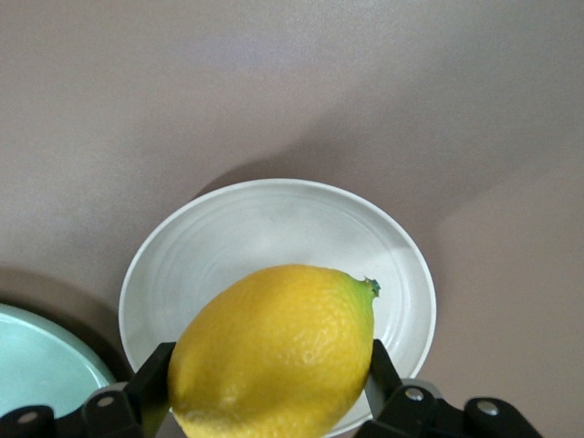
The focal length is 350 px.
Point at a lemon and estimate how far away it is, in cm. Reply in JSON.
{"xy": [270, 362], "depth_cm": 11.3}
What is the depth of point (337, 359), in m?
0.118
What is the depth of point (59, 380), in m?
0.253
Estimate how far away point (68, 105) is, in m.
0.199
